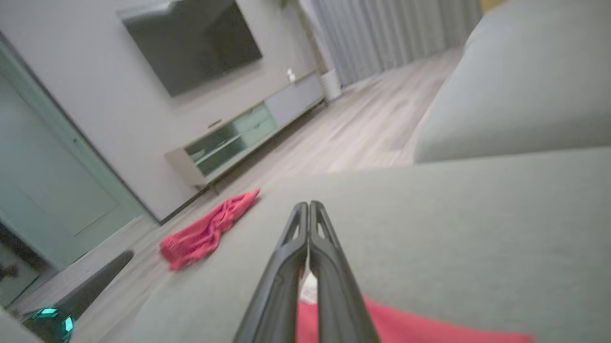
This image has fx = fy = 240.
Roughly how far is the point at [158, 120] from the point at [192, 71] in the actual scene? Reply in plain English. Straight-line distance, the point at [158, 120] to the point at [192, 71]: 1.9 ft.
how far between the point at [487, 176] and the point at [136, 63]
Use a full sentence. distance from the point at [487, 176] to the point at [136, 63] is roughly 8.2 ft
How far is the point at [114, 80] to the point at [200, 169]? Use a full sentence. A straight line from the point at [114, 80] to the point at [200, 169] would be 3.1 ft long.
